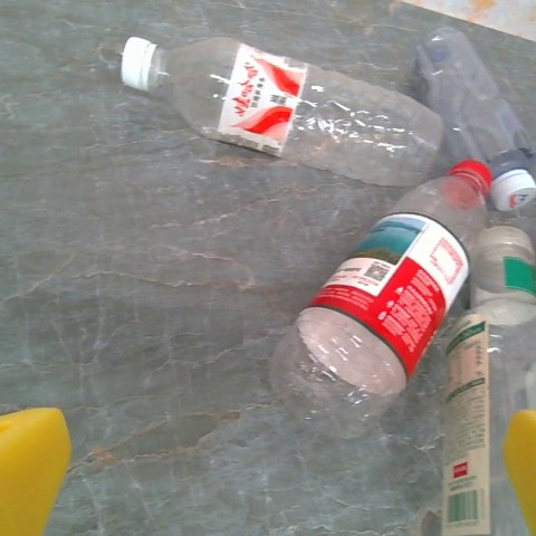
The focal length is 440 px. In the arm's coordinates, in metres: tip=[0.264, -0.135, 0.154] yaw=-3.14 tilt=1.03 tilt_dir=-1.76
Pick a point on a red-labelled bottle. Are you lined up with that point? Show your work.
Red-labelled bottle: pixel (386, 307)
Spot straight below the gripper: (201, 490)
Offset right in the image ≈ 0.078 m
Offset up in the image ≈ 0.079 m
Image right, in the arm's axes = (cos(yaw), sin(yaw)) = (cos(-3.14), sin(-3.14)) = (-1.000, -0.002)
Image up, in the arm's axes = (-sin(yaw), cos(yaw)) = (0.002, -1.000)
Move = offset right × image right + offset up × image up = 0.078 × (-1.000, -0.002) + 0.079 × (0.002, -1.000) = (-0.078, -0.079) m
Goal = tip + move = (0.264, -0.135) + (-0.078, -0.079) = (0.186, -0.214) m
Length of the move = √((-0.078)² + (-0.079)²) = 0.111 m
Lined up (within 0.02 m)? 0.111 ≥ 0.02, so no
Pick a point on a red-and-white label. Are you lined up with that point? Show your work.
Red-and-white label: pixel (286, 106)
Spot straight below the gripper: (201, 490)
Offset right in the image ≈ 0.028 m
Offset up in the image ≈ 0.222 m
Image right, in the arm's axes = (cos(yaw), sin(yaw)) = (cos(-3.14), sin(-3.14)) = (-1.000, -0.002)
Image up, in the arm's axes = (-sin(yaw), cos(yaw)) = (0.002, -1.000)
Move = offset right × image right + offset up × image up = 0.028 × (-1.000, -0.002) + 0.222 × (0.002, -1.000) = (-0.028, -0.222) m
Goal = tip + move = (0.264, -0.135) + (-0.028, -0.222) = (0.236, -0.357) m
Length of the move = √((-0.028)² + (-0.222)²) = 0.224 m
Lined up (within 0.02 m)? 0.224 ≥ 0.02, so no
